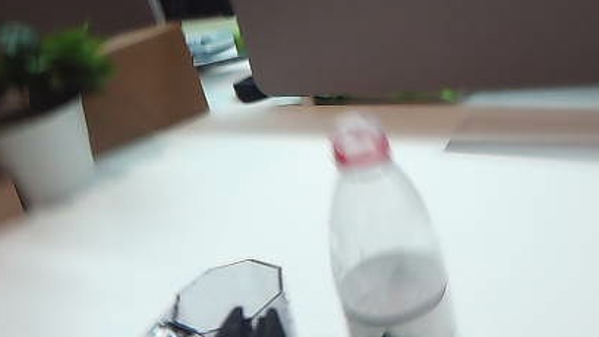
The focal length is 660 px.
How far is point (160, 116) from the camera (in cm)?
119.2
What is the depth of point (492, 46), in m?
0.873
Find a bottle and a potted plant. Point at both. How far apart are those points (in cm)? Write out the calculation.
Bottle: pixel (397, 301), depth ≈ 36.0 cm
Potted plant: pixel (40, 109), depth ≈ 99.4 cm
Difference in the image plane ≈ 46.3 cm
Depth difference = 99.4 − 36.0 = 63.4 cm
Straight-line distance = √(difference in the image plane² + depth difference²) = √(46.3² + 63.4²) = 78.5 cm
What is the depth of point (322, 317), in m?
0.575
